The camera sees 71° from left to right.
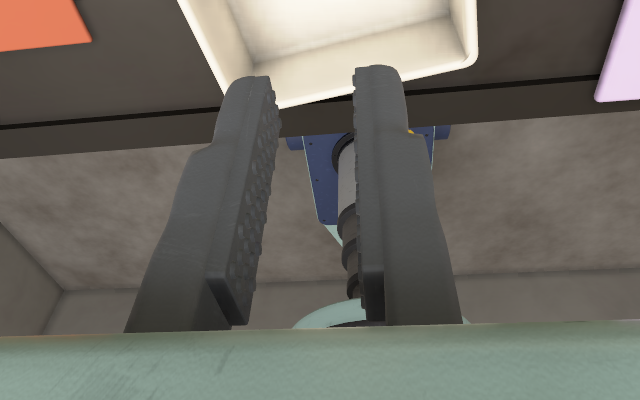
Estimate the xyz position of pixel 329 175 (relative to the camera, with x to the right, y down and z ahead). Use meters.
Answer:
(0.026, -0.067, 1.240)

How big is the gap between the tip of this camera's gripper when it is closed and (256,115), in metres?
0.04

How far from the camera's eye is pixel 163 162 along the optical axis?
60.99 inches

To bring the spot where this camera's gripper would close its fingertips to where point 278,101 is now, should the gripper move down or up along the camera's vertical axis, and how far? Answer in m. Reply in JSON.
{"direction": "up", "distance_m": 0.042}

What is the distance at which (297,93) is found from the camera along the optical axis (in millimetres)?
372

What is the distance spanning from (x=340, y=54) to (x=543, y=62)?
0.655 feet

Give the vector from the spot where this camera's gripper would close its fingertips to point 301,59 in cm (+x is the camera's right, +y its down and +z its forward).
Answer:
(-1.6, -8.8, 28.2)

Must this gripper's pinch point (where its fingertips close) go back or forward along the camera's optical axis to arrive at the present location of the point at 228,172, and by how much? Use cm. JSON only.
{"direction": "back", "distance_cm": 4.3}

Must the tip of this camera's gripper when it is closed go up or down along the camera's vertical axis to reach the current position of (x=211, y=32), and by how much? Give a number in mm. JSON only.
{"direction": "up", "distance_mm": 89}

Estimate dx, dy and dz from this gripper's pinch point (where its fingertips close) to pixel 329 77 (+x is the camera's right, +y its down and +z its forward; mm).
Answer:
(8, -62, 246)

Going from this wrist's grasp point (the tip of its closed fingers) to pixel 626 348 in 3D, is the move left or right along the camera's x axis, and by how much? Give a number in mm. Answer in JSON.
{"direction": "right", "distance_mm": 27}

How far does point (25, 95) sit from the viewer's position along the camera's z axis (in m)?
0.48

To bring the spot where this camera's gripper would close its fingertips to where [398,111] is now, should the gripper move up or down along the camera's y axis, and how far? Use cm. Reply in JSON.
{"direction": "down", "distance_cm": 2.1}

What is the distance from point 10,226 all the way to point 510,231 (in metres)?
1.99

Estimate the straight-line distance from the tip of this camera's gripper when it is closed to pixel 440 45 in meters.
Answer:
0.27

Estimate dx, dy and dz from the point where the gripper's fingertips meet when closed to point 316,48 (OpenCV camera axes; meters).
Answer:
(-0.003, -0.101, 0.289)

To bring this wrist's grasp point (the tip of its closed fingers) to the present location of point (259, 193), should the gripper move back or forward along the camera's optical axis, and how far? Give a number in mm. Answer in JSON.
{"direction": "back", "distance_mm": 35}

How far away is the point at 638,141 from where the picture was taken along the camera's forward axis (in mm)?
1414

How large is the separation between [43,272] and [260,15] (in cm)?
207.4

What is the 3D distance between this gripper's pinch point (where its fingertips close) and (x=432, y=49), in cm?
26.1
